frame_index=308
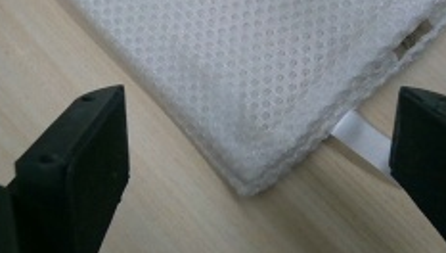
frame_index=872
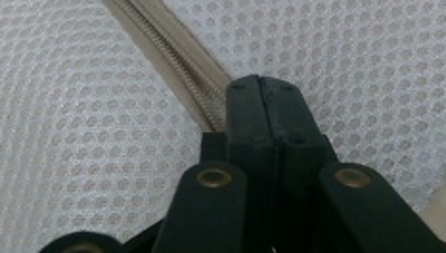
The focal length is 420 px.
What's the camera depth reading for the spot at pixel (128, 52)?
11.6cm

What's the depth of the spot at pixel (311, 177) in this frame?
7.4cm

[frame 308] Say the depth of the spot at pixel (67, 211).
6.9cm

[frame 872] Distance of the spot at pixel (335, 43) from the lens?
11.1cm

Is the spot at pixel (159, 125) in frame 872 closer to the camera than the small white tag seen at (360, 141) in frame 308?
yep

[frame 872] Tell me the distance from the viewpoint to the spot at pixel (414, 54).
10.8cm

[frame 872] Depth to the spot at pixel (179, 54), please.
11.5cm

